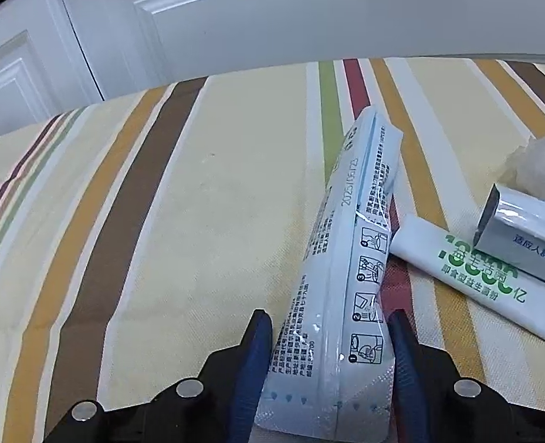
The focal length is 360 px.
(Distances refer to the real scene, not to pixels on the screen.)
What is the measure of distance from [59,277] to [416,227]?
180 millimetres

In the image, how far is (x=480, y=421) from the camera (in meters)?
0.057

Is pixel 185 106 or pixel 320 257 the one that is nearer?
pixel 320 257

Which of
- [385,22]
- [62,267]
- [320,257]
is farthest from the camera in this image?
[385,22]

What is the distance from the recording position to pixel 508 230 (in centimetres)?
10.2

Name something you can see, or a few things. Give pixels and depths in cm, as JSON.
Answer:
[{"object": "long white packet", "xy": [359, 216], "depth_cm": 12.5}, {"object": "green-lettered sachet", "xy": [494, 297], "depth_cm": 10.9}, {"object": "striped tablecloth", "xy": [94, 262], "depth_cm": 17.4}]

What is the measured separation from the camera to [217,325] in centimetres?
13.6

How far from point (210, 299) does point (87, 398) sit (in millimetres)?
70

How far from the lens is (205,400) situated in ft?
0.251

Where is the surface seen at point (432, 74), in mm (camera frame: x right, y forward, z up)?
(114, 233, 111)

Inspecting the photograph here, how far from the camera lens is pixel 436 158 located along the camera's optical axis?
0.563ft

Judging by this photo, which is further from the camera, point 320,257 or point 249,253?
point 249,253

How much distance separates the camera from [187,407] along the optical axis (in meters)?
0.073

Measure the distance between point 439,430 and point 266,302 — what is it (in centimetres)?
8.6

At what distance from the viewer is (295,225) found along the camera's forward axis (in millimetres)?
161

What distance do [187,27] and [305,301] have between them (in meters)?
0.351

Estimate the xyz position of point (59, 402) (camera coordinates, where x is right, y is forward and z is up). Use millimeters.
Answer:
(-97, 124, -76)

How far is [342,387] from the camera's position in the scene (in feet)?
0.320
